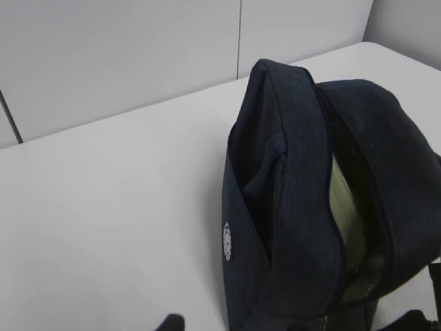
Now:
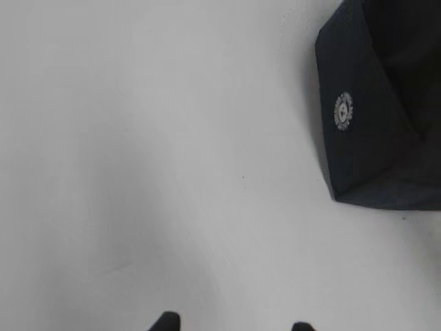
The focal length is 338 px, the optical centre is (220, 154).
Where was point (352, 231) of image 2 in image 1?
out of view
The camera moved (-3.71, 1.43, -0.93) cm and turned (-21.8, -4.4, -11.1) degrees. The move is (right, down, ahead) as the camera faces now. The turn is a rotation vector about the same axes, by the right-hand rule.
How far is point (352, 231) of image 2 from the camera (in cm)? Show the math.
In image 1: out of view, so can't triangulate
Estimated depth ≈ 27.5 cm
